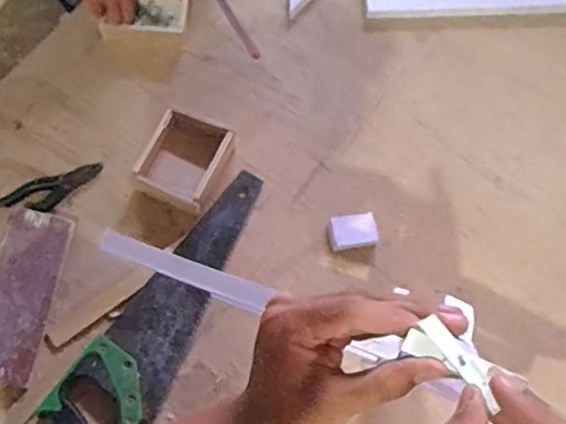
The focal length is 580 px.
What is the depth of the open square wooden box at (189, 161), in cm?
81.5
